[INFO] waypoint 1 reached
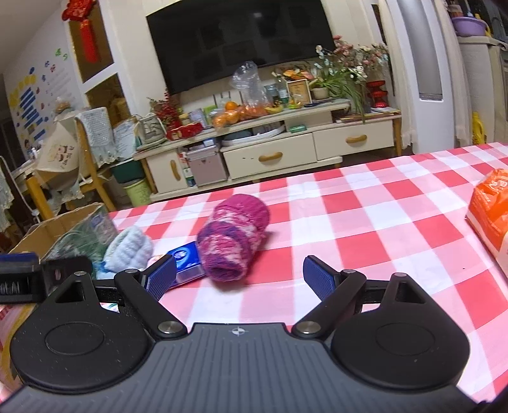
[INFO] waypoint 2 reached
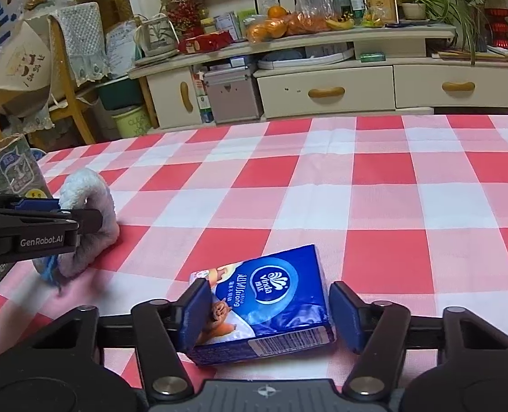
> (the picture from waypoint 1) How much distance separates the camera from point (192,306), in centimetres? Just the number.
23.2
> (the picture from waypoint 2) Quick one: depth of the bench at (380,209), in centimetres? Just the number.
22.4
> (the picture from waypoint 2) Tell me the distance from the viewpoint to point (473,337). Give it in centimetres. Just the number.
7.0
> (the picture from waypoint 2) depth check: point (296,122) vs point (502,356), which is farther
point (296,122)
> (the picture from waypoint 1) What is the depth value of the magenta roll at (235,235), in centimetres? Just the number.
24.4
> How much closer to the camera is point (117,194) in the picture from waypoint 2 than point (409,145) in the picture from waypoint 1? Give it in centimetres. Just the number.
83.2
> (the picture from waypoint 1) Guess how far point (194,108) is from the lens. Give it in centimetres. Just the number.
152.2
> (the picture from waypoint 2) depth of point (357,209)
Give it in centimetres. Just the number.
23.2
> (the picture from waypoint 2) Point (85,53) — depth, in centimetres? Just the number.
135.9
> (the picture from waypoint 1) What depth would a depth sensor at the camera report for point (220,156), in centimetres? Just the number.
135.8
